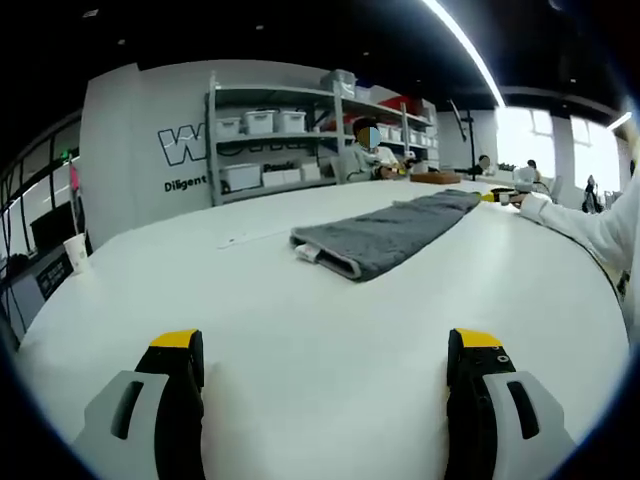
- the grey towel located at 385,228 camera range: 0.33 m.
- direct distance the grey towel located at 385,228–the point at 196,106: 2.72 m.
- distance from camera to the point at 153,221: 1.86 m.
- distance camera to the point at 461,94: 3.44 m.
